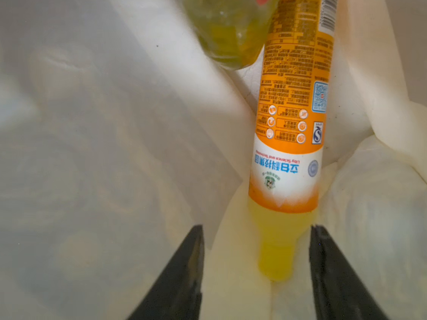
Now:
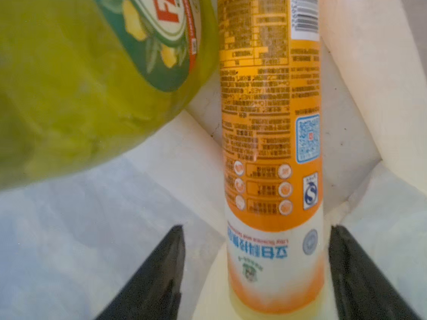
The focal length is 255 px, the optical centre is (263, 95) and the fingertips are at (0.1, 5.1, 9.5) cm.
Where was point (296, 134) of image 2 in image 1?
[313, 92]
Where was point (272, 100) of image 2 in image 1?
[301, 66]
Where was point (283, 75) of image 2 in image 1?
[310, 52]
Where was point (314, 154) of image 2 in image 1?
[323, 109]
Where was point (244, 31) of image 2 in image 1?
[289, 22]
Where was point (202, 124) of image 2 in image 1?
[241, 90]
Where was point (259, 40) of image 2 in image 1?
[298, 28]
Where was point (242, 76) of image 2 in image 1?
[283, 49]
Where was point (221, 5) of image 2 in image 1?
[278, 2]
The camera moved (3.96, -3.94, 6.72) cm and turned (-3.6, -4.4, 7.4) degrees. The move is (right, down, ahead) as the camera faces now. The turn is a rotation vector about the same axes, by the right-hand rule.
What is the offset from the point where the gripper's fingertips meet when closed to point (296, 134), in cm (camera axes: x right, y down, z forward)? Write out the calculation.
Same point in image 1: (313, 92)
Lens distortion: small
Corrected for the turn = (313, 92) rotated by (3.6, 4.4, -7.4) degrees = (332, 68)
Disparity in y = 68 - 134 = -66 px
Pixels from centre = 68 - 95 = -27 px
Depth = (focal length × move down - pixels from centre × move ahead) / disparity = (255 × (-3.94) - (-27) × 6.72) / (-66) = (-1004.7 - (-181.44)) / (-66) = -823.26 / (-66) = 12.5 cm
Right of the camera = (x - centre x) × depth / focal length = (296 - 263) × 12.5 / 255 = 1.6 cm
Down from the camera = (y - centre y) × depth / focal length = (134 - 95) × 12.5 / 255 = 1.9 cm
Offset = (right, down, depth) - fingertips = (1.6, 1.9, 12.5) - (0.1, 5.1, 9.5) = (1.5, -3.2, 3.0) cm
Is that point where the fingertips would close? no
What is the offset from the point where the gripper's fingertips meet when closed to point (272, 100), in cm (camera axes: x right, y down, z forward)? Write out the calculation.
Same point in image 1: (301, 66)
Lens distortion: small
Corrected for the turn = (301, 66) rotated by (3.6, 4.4, -7.4) degrees = (316, 43)
Disparity in y = 43 - 100 = -57 px
Pixels from centre = 43 - 95 = -52 px
Depth = (focal length × move down - pixels from centre × move ahead) / disparity = (255 × (-3.94) - (-52) × 6.72) / (-57) = (-1004.7 - (-349.44)) / (-57) = -655.26 / (-57) = 11.5 cm
Right of the camera = (x - centre x) × depth / focal length = (272 - 263) × 11.5 / 255 = 0.4 cm
Down from the camera = (y - centre y) × depth / focal length = (100 - 95) × 11.5 / 255 = 0.2 cm
Offset = (right, down, depth) - fingertips = (0.4, 0.2, 11.5) - (0.1, 5.1, 9.5) = (0.3, -4.9, 2.0) cm
Is that point where the fingertips would close? no
